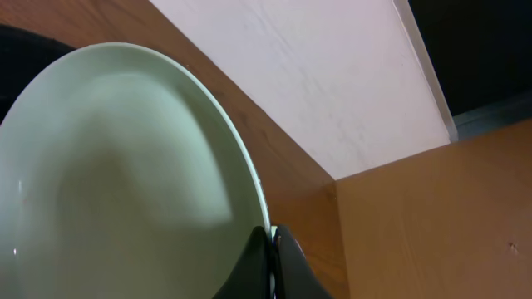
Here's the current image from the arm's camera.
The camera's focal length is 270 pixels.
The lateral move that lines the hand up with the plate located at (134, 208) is 7 cm left.
